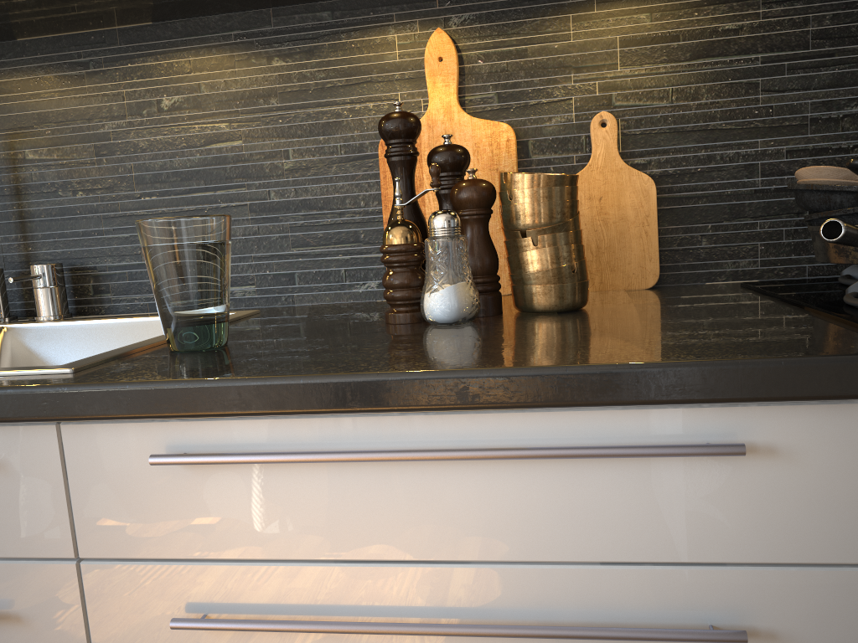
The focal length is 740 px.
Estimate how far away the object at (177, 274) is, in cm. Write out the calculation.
Opposite edges: (183, 217), (183, 351)
Actual span ≈ 14.9 cm
Apparent span = 351 − 217 = 134 px
Distance = focal length × actual span / apparent span = 740 × 14.9 / 134 = 82.3 cm
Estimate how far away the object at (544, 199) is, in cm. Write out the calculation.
Opposite edges: (501, 202), (577, 200)
Actual span ≈ 9.6 cm
Apparent span = √((577 − 501)² + (202 − 200)²) = 76 px
Distance = focal length × actual span / apparent span = 740 × 9.6 / 76 = 93.5 cm
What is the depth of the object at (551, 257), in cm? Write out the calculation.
Opposite edges: (508, 263), (584, 257)
Actual span ≈ 9.7 cm
Apparent span = √((584 − 508)² + (263 − 257)²) = 76 px
Distance = focal length × actual span / apparent span = 740 × 9.7 / 76 = 94.4 cm
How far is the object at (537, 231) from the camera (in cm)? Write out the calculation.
Opposite edges: (505, 240), (580, 221)
Actual span ≈ 9.7 cm
Apparent span = √((580 − 505)² + (240 − 221)²) = 77 px
Distance = focal length × actual span / apparent span = 740 × 9.7 / 77 = 93.2 cm
